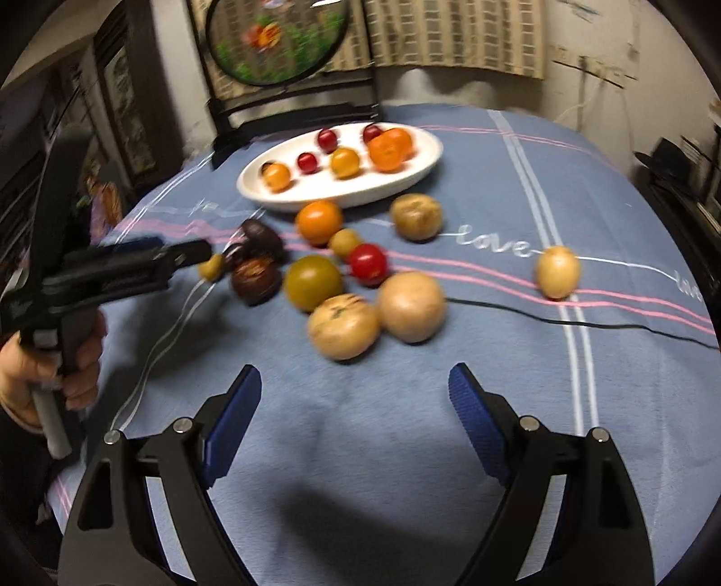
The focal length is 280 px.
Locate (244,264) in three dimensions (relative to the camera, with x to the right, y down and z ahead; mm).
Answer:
(-93, -24, 214)

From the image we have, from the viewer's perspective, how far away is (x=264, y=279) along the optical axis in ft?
0.67

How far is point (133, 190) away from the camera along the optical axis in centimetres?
138.2

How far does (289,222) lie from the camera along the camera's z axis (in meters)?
0.28

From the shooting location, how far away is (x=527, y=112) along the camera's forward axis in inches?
28.88

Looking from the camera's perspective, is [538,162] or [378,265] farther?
[538,162]

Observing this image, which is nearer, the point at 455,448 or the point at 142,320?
the point at 455,448

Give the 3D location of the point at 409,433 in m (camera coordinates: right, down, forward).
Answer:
(0.027, 0.072, 0.130)

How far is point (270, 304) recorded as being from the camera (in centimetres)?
20.7

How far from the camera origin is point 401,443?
0.13m

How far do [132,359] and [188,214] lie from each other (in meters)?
0.24

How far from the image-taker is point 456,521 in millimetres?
93

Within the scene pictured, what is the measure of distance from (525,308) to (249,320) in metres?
0.20

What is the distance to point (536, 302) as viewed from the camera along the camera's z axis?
0.553ft

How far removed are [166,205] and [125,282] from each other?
0.38 meters

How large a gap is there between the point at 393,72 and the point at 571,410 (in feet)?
3.77

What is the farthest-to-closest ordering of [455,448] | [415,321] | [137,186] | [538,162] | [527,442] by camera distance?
[137,186], [538,162], [415,321], [455,448], [527,442]

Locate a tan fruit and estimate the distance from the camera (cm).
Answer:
(344, 327), 15.1 cm
